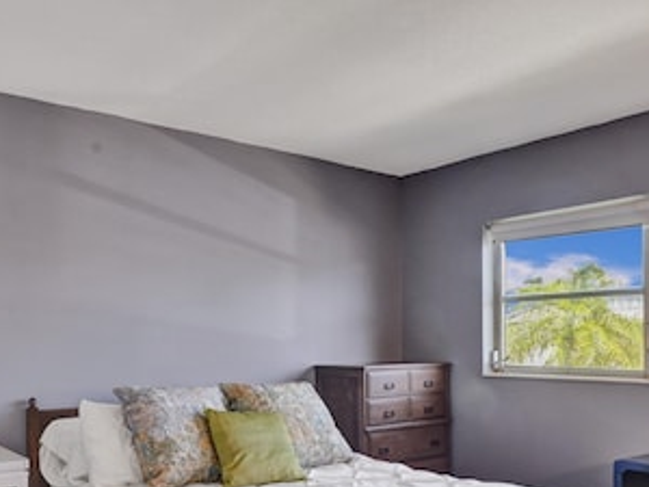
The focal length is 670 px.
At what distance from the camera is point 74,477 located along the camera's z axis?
2751 mm

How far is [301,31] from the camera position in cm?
261

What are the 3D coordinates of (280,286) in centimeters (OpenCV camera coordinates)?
(-28, 27, 407)

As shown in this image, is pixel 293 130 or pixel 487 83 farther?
pixel 293 130

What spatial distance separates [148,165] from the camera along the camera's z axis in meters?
3.54

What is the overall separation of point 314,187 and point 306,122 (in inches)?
30.1

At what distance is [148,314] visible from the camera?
11.3 ft

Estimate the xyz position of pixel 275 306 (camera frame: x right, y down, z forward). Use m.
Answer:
(-0.30, 0.38, 4.03)

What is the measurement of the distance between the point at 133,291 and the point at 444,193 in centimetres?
222

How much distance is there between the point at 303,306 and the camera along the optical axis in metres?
4.19

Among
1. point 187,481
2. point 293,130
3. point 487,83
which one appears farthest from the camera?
point 293,130

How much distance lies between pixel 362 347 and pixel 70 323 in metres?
2.02

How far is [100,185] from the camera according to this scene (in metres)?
3.34

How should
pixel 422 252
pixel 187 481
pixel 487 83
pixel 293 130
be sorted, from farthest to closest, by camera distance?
pixel 422 252, pixel 293 130, pixel 487 83, pixel 187 481

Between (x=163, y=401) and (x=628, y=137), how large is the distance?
2.72 metres

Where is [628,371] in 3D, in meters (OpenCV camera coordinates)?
(1.59, 0.69, 3.70)

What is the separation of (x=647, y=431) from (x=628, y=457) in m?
0.17

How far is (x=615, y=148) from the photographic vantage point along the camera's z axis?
380cm

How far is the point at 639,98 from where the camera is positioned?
348 cm

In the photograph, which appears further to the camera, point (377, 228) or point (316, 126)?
point (377, 228)

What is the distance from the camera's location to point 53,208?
10.4 ft

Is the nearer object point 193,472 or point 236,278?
point 193,472

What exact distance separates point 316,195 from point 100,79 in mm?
1743
